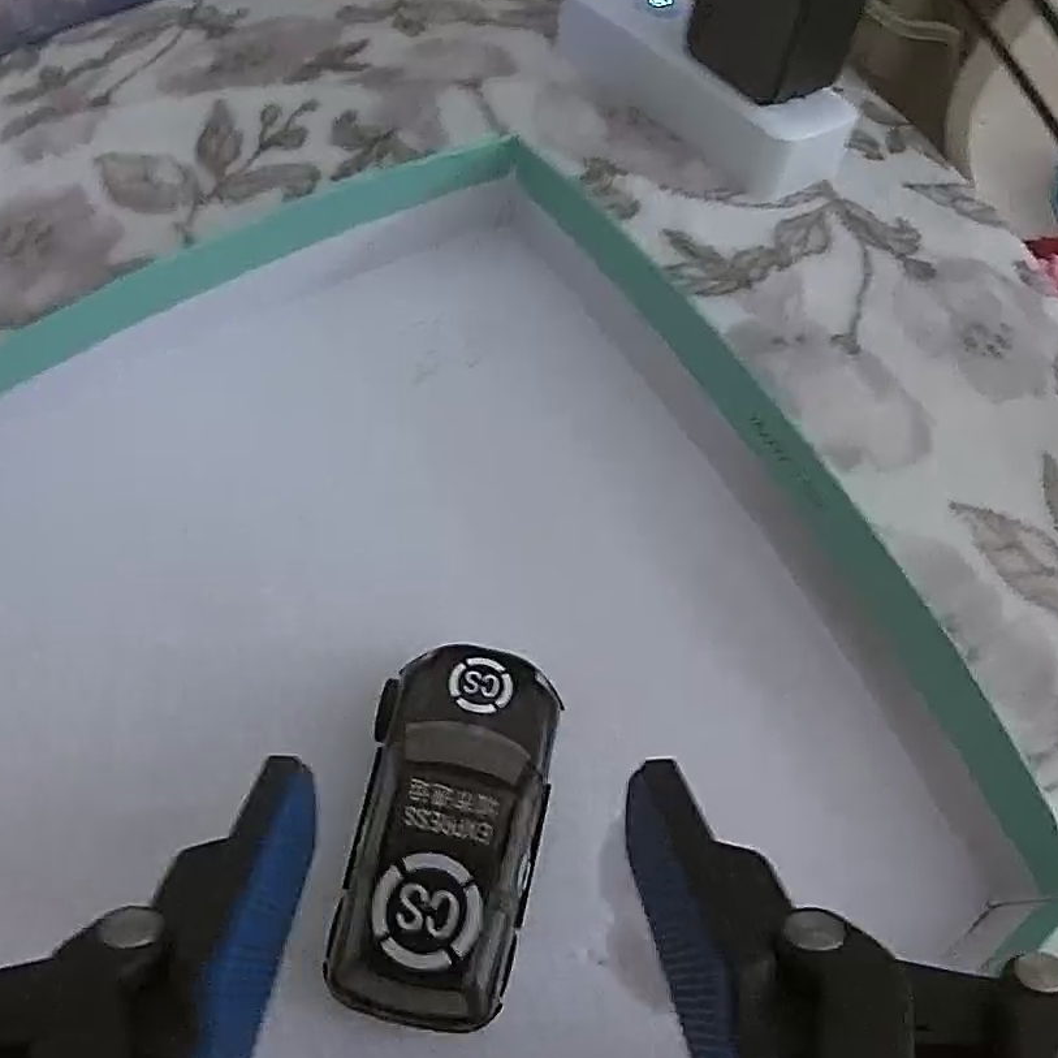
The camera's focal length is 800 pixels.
First claim: the white power strip near [704, 111] is not nearer the camera than the black toy car near [445, 841]. Second claim: the black toy car near [445, 841] is not nearer the camera than the white power strip near [704, 111]. Which is accurate, the second claim or the first claim? -> the first claim
When the black toy car near [445, 841] is spotted before the white power strip near [704, 111] during a straight side-to-side glance across the photo, toward which side, left or right, is the glance moving? -> right
Turn this picture upside down. Is the white power strip near [704, 111] then on the left or right of the black toy car near [445, 841]? -> left
If this scene were split into depth-ordered layers for compositing, would the layer for the black toy car near [445, 841] sit below the layer for the white power strip near [704, 111]? -> no
